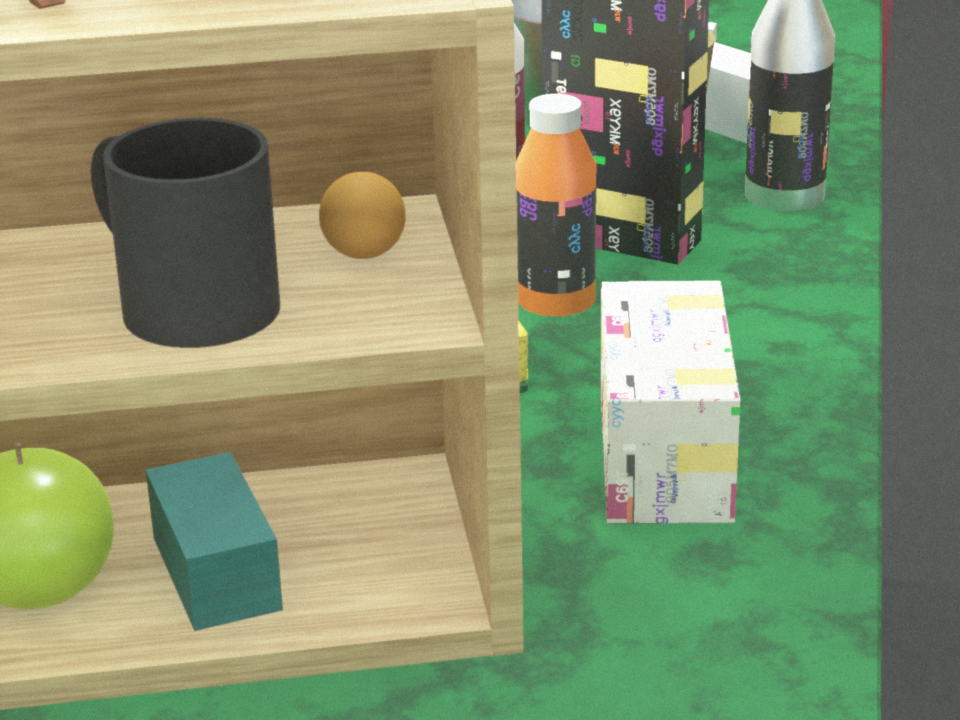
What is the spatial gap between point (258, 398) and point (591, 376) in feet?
0.72

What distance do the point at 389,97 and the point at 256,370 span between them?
183 mm

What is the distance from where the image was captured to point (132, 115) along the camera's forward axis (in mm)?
972

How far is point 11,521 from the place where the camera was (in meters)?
0.93

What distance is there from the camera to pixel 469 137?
0.86 meters

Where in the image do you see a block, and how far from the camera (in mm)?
(214, 541), 947 mm

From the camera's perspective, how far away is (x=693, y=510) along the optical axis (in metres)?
1.05

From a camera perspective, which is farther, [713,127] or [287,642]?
[713,127]

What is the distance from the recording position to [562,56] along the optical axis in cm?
127.7

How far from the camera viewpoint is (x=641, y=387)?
102.6 centimetres

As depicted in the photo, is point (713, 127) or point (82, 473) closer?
point (82, 473)

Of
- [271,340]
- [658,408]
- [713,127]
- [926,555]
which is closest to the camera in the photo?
[271,340]

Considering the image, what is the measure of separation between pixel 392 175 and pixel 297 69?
0.07m

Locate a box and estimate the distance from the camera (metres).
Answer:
(668, 403), 1.016 metres

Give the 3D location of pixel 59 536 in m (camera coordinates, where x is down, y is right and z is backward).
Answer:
(0.080, -0.190, -0.936)

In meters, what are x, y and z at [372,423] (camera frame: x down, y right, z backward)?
(0.033, -0.056, -1.072)

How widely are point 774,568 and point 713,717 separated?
0.12 metres

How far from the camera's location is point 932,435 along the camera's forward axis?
2.33m

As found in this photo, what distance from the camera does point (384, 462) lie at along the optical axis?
3.544 ft
